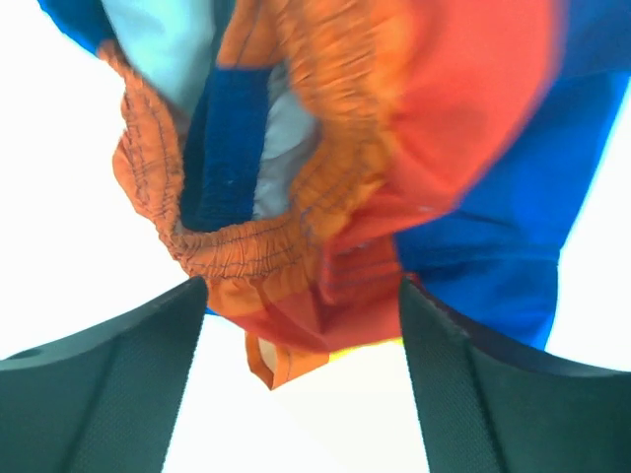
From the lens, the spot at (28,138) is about 0.183 meters away.
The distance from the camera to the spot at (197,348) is 0.249 meters.
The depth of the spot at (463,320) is 0.101 meters.
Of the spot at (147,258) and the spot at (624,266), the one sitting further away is the spot at (624,266).
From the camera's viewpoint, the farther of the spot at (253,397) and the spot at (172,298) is the spot at (253,397).
